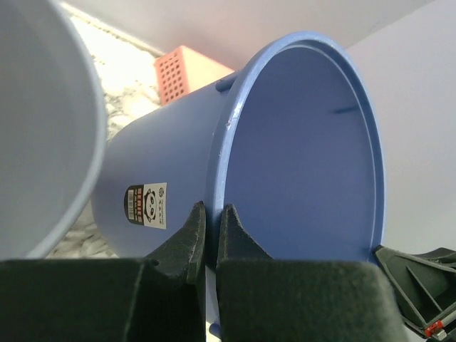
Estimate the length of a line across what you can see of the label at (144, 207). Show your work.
Physical size ≈ 2.8 cm
Edges: (144, 225), (145, 184)
Apparent size = √((145 − 144)² + (225 − 184)²) = 41 px
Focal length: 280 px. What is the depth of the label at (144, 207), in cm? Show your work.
Depth = focal length × physical size ÷ apparent size = 280 × 2.8 ÷ 41 = 19.1 cm
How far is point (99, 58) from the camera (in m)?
0.53
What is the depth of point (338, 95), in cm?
26.4
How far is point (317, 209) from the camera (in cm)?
31.1
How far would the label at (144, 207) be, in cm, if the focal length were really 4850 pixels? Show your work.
Depth = focal length × physical size ÷ apparent size = 4850 × 2.8 ÷ 41 = 331.2 cm
